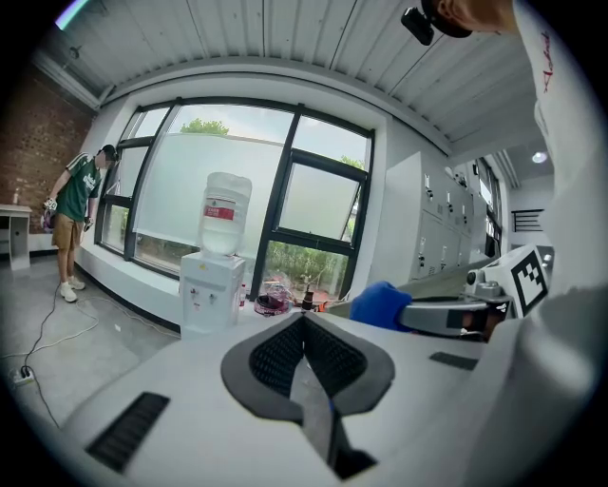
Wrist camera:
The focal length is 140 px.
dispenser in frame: yes
